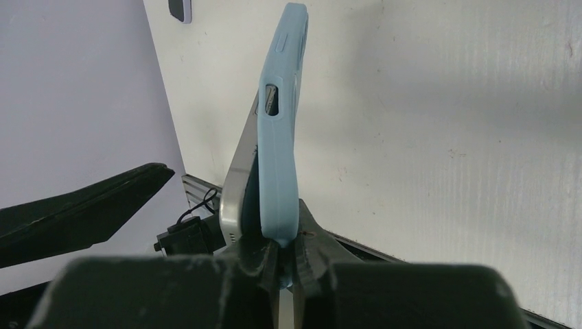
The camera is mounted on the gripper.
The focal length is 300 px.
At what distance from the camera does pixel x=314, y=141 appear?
Roughly 32.3 centimeters from the viewpoint.
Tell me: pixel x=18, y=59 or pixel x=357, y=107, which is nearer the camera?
That's pixel x=357, y=107.
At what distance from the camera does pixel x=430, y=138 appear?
Estimated at 21.8 centimeters.
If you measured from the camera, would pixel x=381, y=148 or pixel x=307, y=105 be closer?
The nearer one is pixel x=381, y=148.
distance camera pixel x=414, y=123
About 22.5 centimeters from the camera.
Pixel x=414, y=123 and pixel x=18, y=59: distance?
~73.4 centimeters
